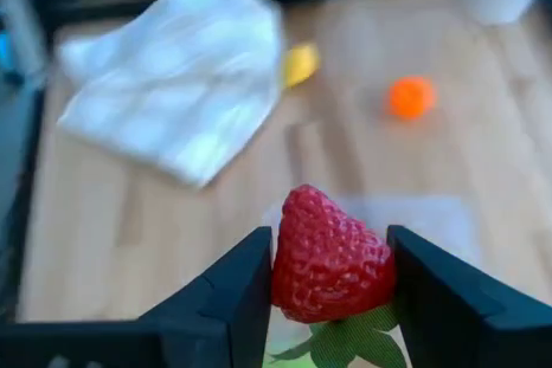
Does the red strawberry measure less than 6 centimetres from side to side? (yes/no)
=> yes
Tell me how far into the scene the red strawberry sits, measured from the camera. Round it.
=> The red strawberry is at a depth of 9 centimetres.
